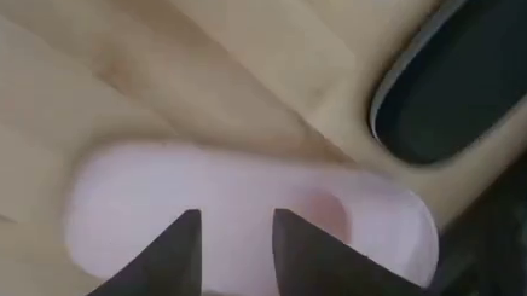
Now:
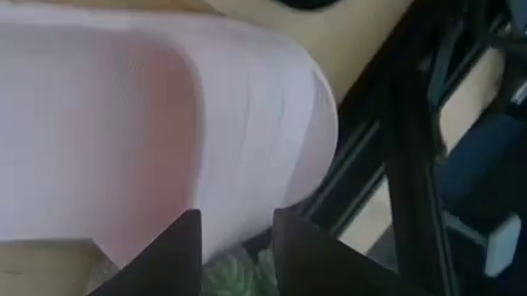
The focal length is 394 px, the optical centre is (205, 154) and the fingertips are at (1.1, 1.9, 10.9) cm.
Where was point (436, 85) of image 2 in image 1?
out of view
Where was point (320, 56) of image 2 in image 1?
[428, 200]
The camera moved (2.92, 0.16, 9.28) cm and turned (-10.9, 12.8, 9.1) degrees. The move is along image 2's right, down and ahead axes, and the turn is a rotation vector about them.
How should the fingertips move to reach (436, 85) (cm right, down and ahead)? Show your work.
Match in image 1: out of view, so can't triangulate
Depth by eye ≈ 24.3 cm
Right of the camera ≈ 14.5 cm
Down from the camera ≈ -4.3 cm
Offset = (right, down, depth) - fingertips = (14.5, -4.3, 24.3) - (1.1, 1.9, 10.9) = (13.4, -6.2, 13.4) cm
Between the fingers? no
